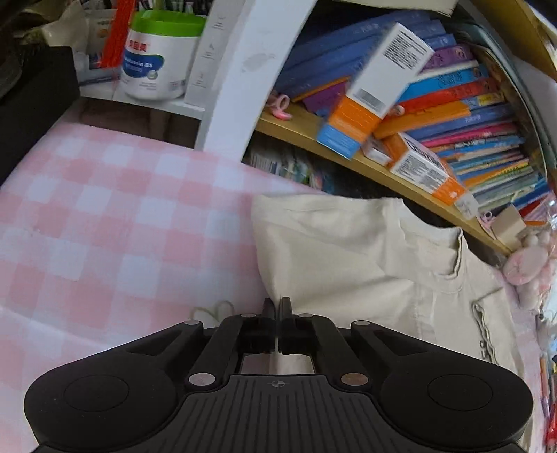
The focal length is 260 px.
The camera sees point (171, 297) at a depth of 14.1 centimeters.
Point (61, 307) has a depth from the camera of 10.5 centimeters.
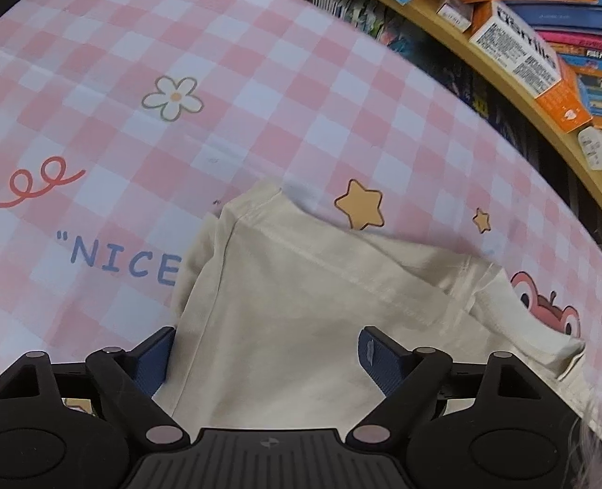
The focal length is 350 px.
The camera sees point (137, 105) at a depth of 18.5 centimeters.
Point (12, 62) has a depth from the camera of 16.3 centimeters.
